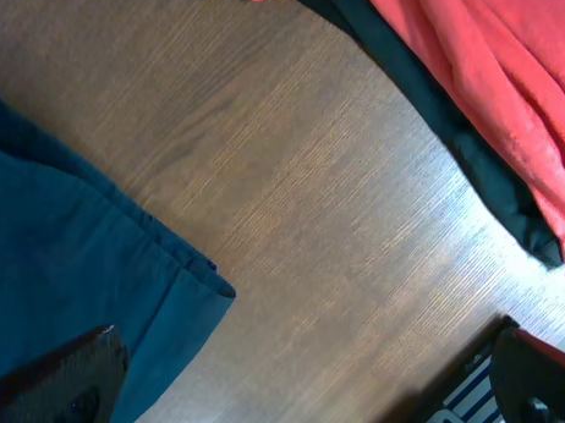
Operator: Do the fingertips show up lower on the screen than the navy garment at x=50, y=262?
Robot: Yes.
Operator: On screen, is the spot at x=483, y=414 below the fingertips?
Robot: Yes.
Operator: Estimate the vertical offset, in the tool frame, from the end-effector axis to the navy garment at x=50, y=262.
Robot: The up/down move of the end effector in its own frame that lines it up with the navy garment at x=50, y=262 is 4.7 in down.
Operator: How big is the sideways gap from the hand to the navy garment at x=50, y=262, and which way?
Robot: In the left-right direction, the navy garment at x=50, y=262 is displaced from the claw by 8.8 in to the left.
